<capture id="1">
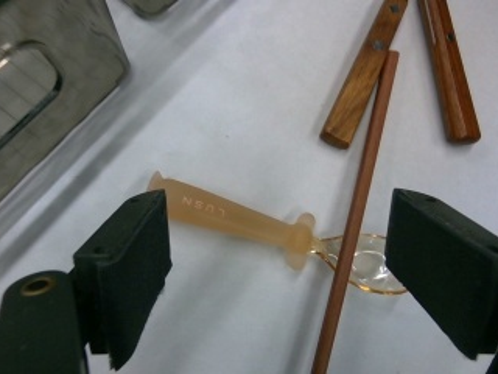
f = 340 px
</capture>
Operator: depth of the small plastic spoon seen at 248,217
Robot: roughly 15.9 centimeters
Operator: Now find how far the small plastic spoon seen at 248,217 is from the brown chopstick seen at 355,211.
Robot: roughly 5.3 centimeters
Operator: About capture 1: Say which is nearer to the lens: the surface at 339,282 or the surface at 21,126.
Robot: the surface at 21,126
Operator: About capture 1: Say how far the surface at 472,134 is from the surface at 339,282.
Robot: roughly 10.7 centimeters
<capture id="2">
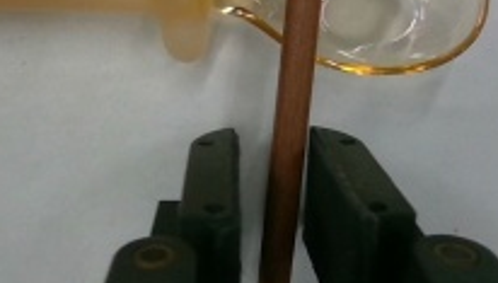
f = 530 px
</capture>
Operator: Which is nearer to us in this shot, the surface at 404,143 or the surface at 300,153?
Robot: the surface at 300,153
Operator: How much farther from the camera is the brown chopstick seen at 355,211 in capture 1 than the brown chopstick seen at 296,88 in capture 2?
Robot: 7.8 centimeters
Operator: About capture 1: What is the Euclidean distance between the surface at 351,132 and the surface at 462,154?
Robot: roughly 6.9 centimeters
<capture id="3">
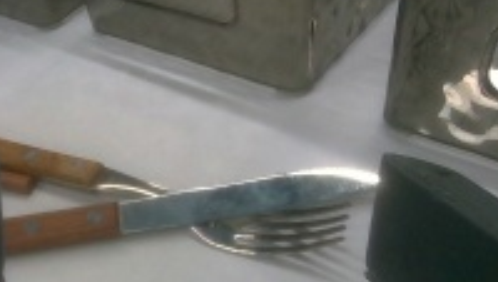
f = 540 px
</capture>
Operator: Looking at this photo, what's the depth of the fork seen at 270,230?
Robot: roughly 21.2 centimeters
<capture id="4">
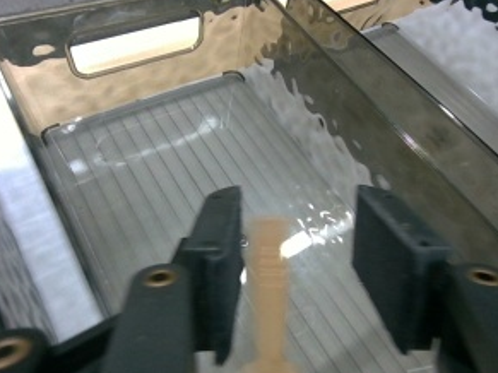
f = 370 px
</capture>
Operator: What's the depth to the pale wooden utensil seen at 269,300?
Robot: roughly 20.2 centimeters
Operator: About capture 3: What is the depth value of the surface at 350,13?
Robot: roughly 28.0 centimeters
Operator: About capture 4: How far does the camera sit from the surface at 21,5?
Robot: roughly 135.1 centimeters
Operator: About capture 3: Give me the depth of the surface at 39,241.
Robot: roughly 20.5 centimeters
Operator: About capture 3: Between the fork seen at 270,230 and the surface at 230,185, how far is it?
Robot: roughly 2.3 centimeters
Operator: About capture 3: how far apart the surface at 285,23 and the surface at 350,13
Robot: roughly 4.8 centimeters
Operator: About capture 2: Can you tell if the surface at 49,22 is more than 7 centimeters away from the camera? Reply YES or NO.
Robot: YES
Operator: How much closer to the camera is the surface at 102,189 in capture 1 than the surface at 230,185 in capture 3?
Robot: 5.6 centimeters
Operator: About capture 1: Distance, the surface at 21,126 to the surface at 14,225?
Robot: roughly 4.9 centimeters
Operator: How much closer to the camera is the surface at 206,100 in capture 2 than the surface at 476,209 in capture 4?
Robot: 5.3 centimeters
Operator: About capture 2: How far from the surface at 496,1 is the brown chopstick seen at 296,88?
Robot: roughly 5.8 centimeters
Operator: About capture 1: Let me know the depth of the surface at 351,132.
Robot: roughly 17.3 centimeters
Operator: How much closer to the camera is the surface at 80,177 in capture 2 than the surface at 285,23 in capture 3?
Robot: 14.1 centimeters
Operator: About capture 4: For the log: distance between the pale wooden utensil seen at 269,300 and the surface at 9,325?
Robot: roughly 12.1 centimeters
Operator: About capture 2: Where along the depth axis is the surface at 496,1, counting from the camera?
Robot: roughly 11.4 centimeters
